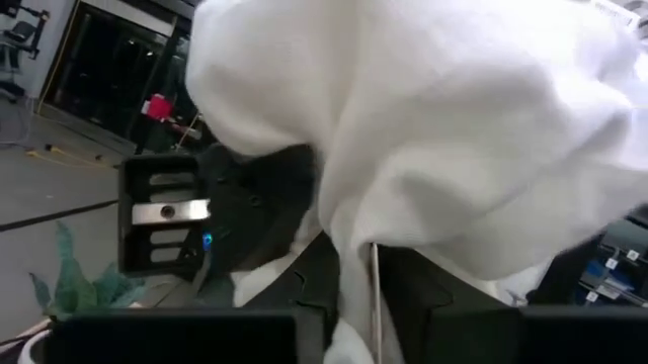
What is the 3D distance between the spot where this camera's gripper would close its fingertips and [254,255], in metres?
0.054

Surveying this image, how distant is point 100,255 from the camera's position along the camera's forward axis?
2.217 metres

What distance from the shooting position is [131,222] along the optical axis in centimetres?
15.1

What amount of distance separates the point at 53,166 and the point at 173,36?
227.4 centimetres

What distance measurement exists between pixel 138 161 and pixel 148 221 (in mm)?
31

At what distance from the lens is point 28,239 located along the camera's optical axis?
6.708 feet

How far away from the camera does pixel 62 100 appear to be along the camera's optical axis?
439.9cm

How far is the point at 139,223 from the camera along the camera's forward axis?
0.153 meters

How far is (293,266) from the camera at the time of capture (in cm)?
7.5

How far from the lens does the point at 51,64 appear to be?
13.423ft

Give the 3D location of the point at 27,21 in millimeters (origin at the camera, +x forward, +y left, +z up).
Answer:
(3145, 2882, 1581)

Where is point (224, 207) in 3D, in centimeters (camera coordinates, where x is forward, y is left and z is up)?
(14.8, 4.6, -1.0)

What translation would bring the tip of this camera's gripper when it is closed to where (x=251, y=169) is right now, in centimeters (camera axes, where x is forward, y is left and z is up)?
(3.4, 4.3, 2.6)

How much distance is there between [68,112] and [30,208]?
2.774 m

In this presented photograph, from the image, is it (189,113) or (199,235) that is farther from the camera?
(189,113)

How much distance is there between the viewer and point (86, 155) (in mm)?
3702

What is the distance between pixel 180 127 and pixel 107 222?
1.638 m

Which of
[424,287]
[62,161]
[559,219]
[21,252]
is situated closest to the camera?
[424,287]

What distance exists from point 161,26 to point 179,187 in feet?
16.844

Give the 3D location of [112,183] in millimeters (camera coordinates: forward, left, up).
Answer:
(3366, 2206, 16)

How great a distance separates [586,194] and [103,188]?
12.400ft

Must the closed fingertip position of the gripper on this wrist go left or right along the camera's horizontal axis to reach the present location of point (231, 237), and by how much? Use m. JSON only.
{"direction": "left", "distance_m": 0.052}

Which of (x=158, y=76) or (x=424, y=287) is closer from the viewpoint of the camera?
(x=424, y=287)

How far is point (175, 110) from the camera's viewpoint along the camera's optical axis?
155.02 inches

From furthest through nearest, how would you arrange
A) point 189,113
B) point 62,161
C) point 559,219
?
1. point 189,113
2. point 62,161
3. point 559,219

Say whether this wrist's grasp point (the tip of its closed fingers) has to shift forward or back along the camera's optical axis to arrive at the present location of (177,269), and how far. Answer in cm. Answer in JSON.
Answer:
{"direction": "forward", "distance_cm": 5.2}
